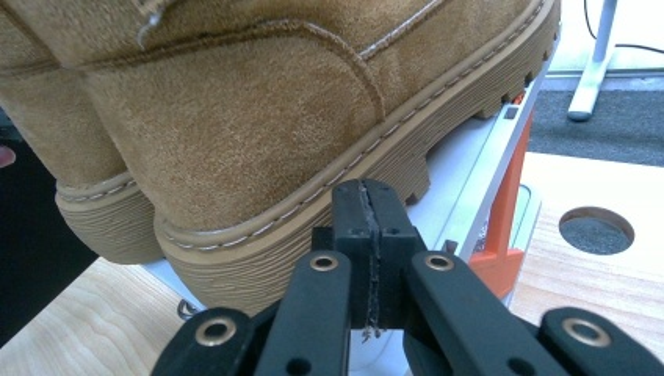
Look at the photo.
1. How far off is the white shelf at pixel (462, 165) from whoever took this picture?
14.7cm
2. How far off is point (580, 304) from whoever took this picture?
24.7cm
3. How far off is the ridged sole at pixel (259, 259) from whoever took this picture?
10.7cm
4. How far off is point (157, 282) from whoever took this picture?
41.7cm
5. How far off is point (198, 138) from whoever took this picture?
9.1cm
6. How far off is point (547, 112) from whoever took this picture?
126.3cm
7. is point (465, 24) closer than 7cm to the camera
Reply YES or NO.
NO
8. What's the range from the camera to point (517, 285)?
27.1cm
